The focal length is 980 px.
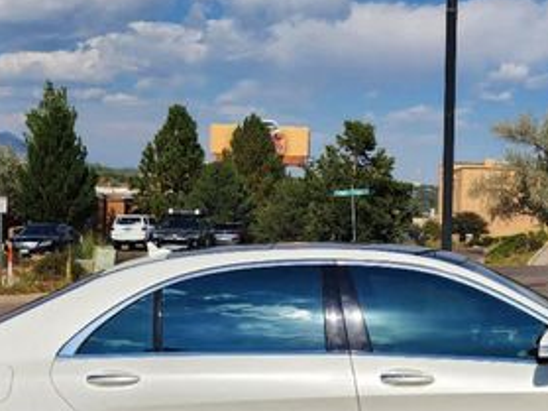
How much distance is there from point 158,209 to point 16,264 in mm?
31403

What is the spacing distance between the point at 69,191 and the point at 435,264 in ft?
165

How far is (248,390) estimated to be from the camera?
4090 mm

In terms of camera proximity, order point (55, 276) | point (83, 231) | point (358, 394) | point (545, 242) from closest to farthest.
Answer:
point (358, 394) < point (55, 276) < point (545, 242) < point (83, 231)

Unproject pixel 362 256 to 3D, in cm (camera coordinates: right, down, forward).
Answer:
(40, 23, 436)

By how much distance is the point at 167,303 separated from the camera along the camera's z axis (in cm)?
436

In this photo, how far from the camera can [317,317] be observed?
4.23m

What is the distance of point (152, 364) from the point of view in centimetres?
420

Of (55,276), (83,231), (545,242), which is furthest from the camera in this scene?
(83,231)

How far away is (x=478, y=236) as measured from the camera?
65169 mm

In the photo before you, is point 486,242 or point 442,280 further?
point 486,242

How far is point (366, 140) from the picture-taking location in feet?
106

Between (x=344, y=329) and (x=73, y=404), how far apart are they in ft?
3.83

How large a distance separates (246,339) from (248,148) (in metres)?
62.4

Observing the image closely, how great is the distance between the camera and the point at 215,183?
5178 centimetres

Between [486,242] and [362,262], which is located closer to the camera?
[362,262]

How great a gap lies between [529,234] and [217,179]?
1647 centimetres

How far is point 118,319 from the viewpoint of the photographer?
4.34 metres

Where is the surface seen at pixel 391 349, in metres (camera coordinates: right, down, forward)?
(0.50, 0.61, 4.11)

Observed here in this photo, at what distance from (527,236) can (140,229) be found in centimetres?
1829

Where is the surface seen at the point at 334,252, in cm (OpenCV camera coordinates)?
(28, 21, 442)

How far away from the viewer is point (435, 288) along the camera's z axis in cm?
421
